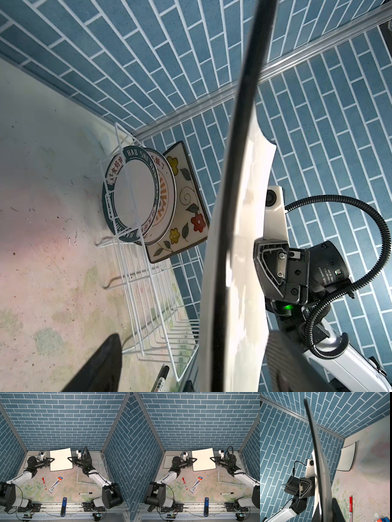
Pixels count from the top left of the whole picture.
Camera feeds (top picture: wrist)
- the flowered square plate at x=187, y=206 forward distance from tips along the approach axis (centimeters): 37.3
